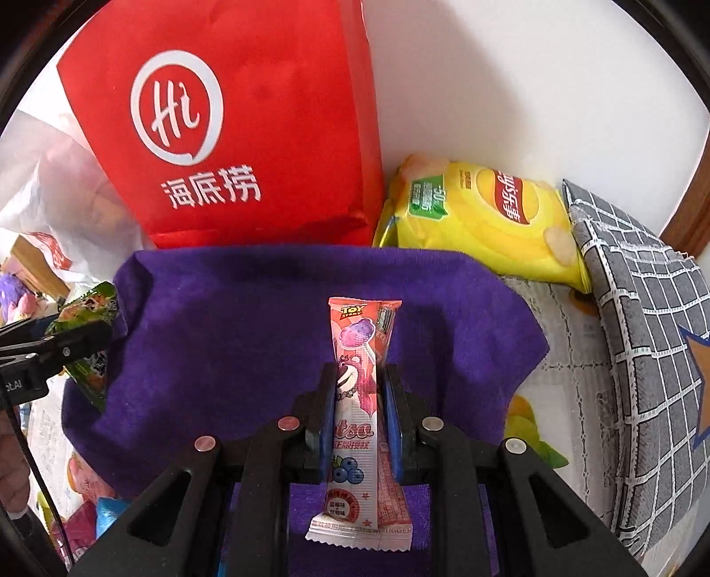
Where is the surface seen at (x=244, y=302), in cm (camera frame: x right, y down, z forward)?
(-9.2, 0.0, 20.2)

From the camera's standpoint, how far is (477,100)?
17.3 cm

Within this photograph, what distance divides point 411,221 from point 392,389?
0.419 ft

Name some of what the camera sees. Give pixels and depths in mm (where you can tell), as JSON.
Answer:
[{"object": "yellow chip bag", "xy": [479, 218], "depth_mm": 182}, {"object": "grey checked cloth", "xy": [644, 333]}, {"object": "long pink candy packet", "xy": [362, 400], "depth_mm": 96}, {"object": "green packet", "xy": [97, 304]}]

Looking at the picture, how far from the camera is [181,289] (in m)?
0.22

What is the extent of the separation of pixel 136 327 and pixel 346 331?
23.0cm

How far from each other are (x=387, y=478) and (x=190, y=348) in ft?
0.60

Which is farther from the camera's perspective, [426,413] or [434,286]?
[434,286]

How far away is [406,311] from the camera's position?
0.18 meters

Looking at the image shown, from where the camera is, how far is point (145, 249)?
0.23 m

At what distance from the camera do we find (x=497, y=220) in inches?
7.18

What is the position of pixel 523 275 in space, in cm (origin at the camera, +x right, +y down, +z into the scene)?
(12.6, -2.1, 18.5)

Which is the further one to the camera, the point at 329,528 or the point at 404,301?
the point at 404,301

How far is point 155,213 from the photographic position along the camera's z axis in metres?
0.18

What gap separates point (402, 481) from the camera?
2.48 inches

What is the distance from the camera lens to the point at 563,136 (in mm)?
175

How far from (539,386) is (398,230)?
5.73 inches

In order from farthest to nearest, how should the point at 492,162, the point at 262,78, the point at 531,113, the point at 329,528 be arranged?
the point at 492,162, the point at 531,113, the point at 262,78, the point at 329,528
